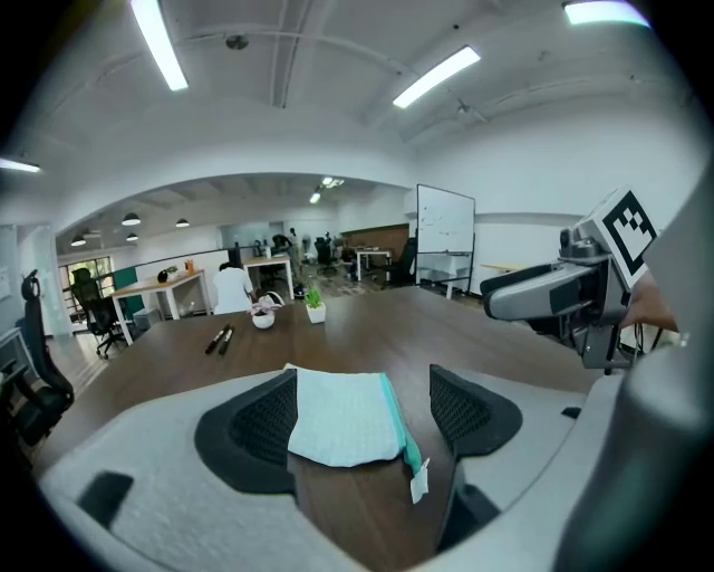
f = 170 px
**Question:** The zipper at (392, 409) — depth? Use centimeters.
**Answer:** The camera is 19.8 cm from the zipper at (392, 409).

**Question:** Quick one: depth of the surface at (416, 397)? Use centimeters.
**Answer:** The depth is 23.1 cm.

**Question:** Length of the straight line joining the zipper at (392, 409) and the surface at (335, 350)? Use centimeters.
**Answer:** roughly 19.2 cm

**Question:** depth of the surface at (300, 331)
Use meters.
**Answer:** Close to 0.435 m.

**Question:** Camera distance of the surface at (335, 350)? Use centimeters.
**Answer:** About 35.9 cm from the camera.

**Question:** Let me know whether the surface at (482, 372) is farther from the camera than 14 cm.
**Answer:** Yes

